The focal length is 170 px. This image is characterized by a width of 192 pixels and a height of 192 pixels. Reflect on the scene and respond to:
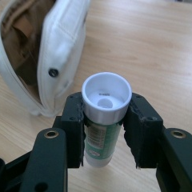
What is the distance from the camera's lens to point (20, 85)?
0.183 metres

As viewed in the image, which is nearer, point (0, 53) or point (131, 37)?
point (0, 53)

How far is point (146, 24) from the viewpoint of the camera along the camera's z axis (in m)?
0.362

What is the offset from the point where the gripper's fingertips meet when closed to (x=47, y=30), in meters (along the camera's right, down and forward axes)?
(-0.049, -0.066, 0.045)

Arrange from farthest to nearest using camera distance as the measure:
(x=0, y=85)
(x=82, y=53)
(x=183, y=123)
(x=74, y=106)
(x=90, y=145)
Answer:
(x=82, y=53)
(x=0, y=85)
(x=183, y=123)
(x=90, y=145)
(x=74, y=106)

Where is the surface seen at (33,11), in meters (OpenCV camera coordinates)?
(-0.088, -0.119, 0.240)

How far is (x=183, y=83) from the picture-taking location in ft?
0.824

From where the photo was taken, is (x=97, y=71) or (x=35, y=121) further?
(x=97, y=71)

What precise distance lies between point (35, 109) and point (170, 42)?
258 millimetres

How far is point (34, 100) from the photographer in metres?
0.199

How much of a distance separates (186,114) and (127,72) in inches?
4.02

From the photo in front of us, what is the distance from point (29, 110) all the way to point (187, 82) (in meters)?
0.222

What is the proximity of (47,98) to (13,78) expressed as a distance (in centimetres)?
4.1

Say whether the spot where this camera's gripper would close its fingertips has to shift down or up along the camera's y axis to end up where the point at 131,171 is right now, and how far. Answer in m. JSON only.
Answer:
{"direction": "down", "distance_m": 0.071}

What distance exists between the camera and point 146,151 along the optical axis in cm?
7.8

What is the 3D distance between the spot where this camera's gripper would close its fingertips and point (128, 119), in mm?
26

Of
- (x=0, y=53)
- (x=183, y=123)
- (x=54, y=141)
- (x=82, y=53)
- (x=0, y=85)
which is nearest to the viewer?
(x=54, y=141)

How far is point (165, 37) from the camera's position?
1.075 ft

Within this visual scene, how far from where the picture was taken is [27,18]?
8.79 inches

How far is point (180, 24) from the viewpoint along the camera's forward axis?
0.355 metres

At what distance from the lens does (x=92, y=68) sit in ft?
0.930

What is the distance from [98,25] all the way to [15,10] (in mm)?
202

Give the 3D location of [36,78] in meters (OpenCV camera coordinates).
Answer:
(-0.070, -0.020, 0.202)

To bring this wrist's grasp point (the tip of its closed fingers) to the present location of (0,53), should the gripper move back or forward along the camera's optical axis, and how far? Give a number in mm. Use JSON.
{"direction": "forward", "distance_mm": 54}

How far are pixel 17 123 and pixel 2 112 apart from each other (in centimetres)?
3.3

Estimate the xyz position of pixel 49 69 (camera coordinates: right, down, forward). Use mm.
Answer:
(-44, -24, 161)

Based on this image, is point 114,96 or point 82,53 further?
point 82,53
